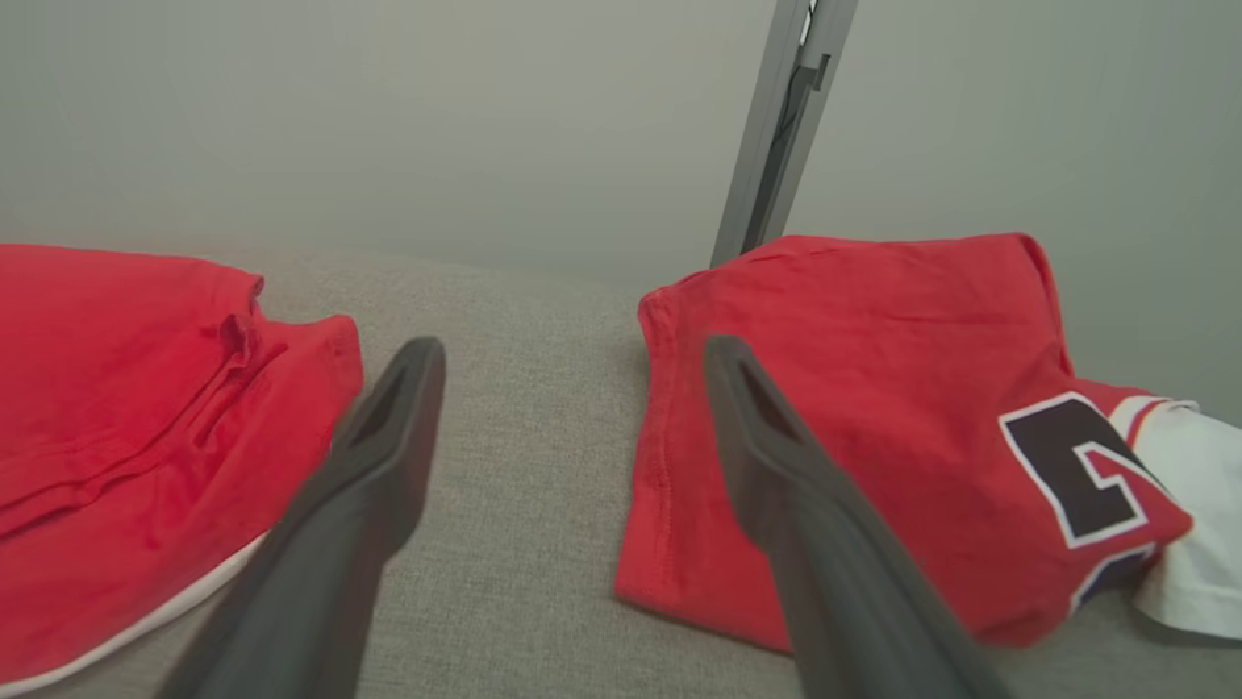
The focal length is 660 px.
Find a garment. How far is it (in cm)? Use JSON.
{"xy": [996, 449], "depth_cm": 19.7}
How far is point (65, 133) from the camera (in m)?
0.689
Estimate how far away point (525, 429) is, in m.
0.286
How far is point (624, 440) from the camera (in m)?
0.288
